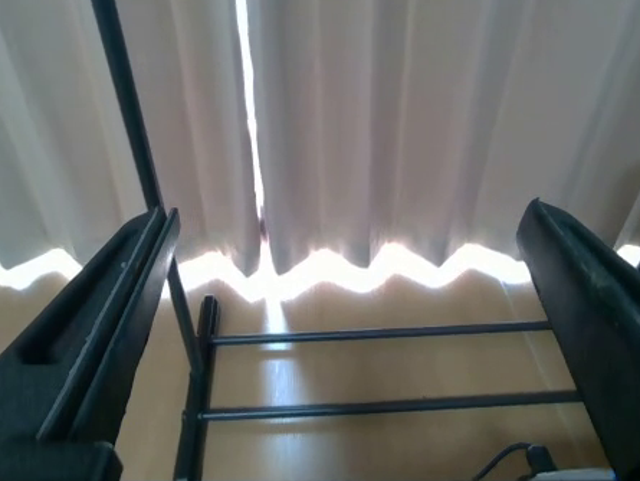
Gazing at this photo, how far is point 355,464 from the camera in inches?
30.89

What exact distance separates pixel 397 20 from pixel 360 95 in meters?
0.134

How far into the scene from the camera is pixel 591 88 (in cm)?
83.8

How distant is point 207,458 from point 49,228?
25.66 inches

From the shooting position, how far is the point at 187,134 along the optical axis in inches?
36.29

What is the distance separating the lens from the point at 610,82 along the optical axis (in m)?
0.838

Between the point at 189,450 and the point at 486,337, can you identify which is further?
the point at 486,337

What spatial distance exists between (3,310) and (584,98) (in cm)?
126.4

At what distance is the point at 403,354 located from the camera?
948 mm

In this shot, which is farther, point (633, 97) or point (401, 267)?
point (401, 267)

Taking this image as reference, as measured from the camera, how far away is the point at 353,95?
848 millimetres

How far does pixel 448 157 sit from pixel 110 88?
630 mm

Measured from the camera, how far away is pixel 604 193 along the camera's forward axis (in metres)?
1.008

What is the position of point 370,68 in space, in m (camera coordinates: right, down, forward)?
(0.087, -0.295, 0.808)

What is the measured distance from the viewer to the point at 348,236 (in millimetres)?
1069

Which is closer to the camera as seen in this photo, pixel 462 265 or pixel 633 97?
pixel 633 97

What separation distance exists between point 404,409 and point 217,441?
1.097 feet

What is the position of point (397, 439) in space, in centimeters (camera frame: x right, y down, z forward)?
(13.4, 34.1, 81.4)

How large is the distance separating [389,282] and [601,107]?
546 mm

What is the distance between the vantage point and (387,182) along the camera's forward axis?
39.11 inches

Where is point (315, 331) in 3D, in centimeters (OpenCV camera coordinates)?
(-0.8, 18.7, 98.6)
